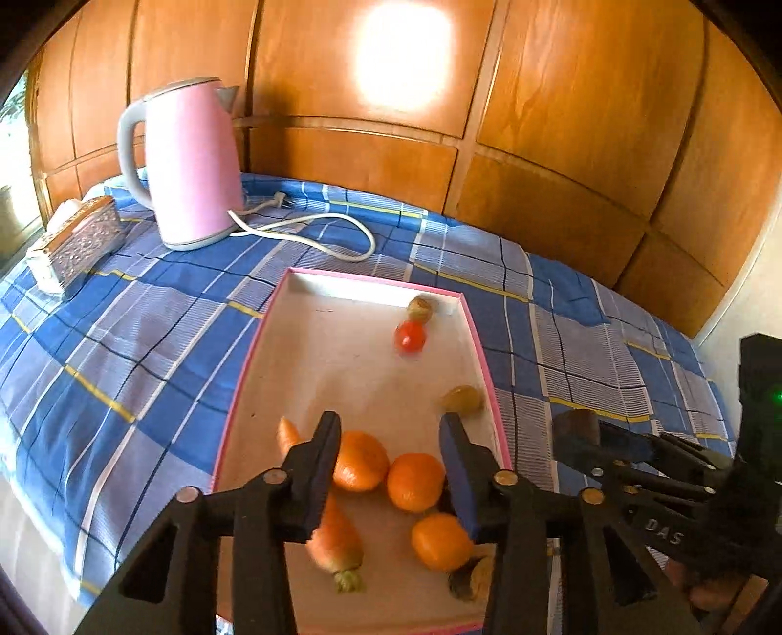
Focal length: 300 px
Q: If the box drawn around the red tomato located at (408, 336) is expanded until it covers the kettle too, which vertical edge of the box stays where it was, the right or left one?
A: right
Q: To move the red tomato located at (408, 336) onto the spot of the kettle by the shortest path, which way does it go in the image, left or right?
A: left
